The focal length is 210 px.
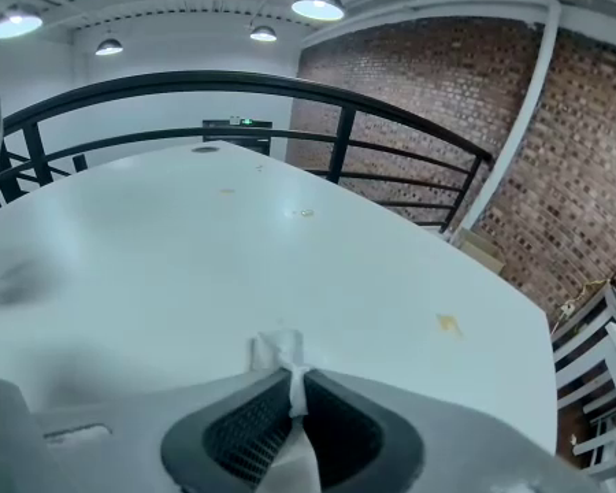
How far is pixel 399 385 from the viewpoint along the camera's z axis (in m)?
0.10

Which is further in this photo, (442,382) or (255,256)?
(255,256)

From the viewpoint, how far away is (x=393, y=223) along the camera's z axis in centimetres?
27.5

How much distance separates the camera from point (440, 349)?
129 millimetres

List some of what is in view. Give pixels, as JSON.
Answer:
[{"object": "tissue", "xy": [275, 352]}]

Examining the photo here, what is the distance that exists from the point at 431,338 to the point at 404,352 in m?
0.03

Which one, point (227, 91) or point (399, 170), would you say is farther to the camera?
point (399, 170)

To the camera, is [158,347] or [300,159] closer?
[158,347]

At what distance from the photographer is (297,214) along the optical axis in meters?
0.25

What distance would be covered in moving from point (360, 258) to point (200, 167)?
32.4 cm

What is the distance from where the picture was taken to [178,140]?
4.57 meters

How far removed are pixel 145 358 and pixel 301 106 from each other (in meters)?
6.04

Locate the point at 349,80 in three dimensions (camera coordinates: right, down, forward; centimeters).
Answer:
(73.3, -288.8, 308.7)

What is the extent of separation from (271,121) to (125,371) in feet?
21.86

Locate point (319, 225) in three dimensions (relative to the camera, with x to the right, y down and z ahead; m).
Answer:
(0.013, -0.024, 0.237)

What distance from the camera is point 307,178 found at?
359 millimetres

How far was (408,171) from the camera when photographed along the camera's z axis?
2.41 meters

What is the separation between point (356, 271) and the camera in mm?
183
